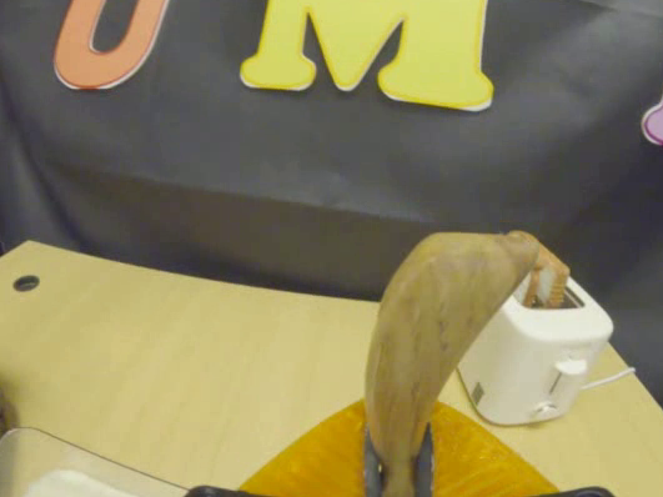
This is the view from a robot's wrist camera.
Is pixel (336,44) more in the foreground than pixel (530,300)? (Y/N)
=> N
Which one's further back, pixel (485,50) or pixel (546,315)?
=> pixel (485,50)
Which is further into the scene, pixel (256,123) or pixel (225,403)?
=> pixel (256,123)
